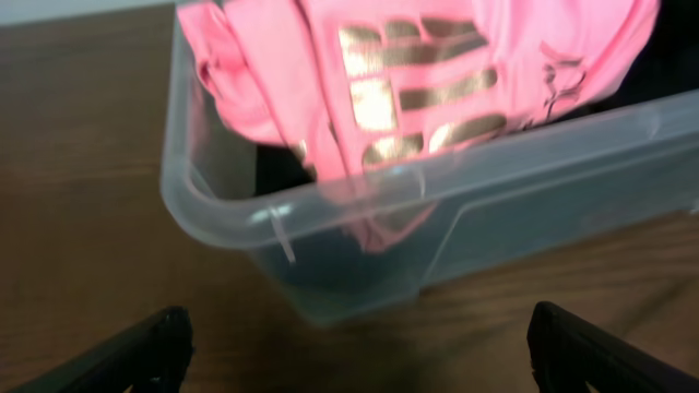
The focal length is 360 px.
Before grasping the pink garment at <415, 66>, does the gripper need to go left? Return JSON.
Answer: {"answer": false}
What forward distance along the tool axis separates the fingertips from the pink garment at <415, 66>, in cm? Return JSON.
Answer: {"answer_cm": 7.4}
